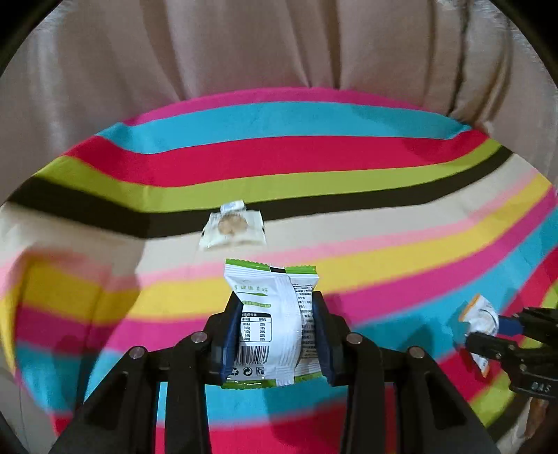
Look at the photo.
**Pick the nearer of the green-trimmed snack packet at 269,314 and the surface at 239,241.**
The green-trimmed snack packet at 269,314

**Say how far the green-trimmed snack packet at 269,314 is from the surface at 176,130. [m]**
0.34 metres

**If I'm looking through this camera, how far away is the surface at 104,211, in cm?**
21 centimetres

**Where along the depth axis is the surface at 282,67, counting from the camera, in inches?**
11 inches

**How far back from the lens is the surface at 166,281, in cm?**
23 centimetres

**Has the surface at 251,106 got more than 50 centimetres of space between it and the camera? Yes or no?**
No

